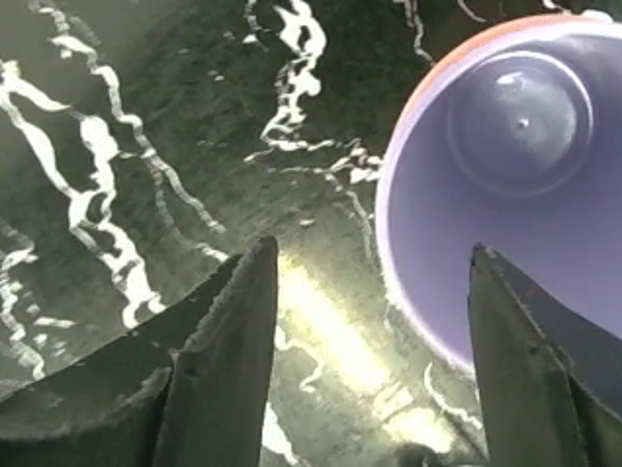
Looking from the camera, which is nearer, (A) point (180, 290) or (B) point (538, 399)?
(B) point (538, 399)

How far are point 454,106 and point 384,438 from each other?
168mm

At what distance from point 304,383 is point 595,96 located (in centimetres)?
19.0

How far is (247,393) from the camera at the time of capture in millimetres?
126

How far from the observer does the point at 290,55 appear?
0.32 meters

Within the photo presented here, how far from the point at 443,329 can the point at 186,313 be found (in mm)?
88

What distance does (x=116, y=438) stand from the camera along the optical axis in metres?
0.07

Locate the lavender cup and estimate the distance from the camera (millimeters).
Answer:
[605,176], 264 millimeters

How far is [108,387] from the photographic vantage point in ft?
0.28

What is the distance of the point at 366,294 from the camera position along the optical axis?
0.35 metres

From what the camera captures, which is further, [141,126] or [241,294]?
[141,126]

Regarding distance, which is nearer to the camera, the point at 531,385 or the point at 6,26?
the point at 531,385

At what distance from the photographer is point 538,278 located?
9.53 inches

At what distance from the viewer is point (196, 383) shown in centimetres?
9.2

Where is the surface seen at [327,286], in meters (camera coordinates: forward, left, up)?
(0.356, -0.008, -0.024)

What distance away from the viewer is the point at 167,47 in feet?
1.09

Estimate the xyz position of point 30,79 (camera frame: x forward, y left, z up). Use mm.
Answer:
(350, 126, 70)

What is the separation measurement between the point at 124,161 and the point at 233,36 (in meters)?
0.08
